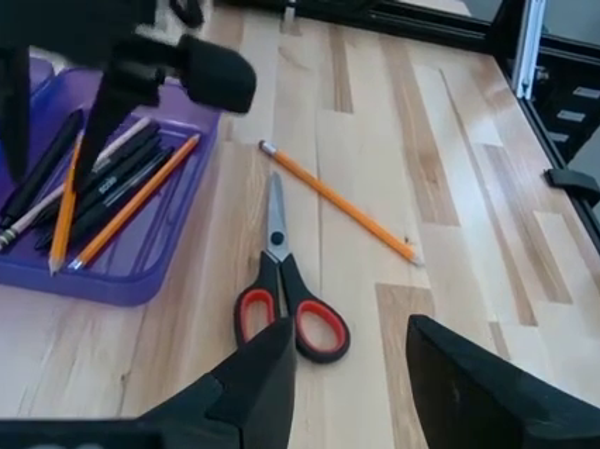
On which side of the orange pencil at 65,211, left or right as the camera sees it, should a brace go so it doesn't tip when the gripper pushes it sideways?
Answer:
Left.
Looking from the camera, on which side of the orange pencil at 65,211 would you find the scissors at 278,266, right or left?
Answer:
Right.
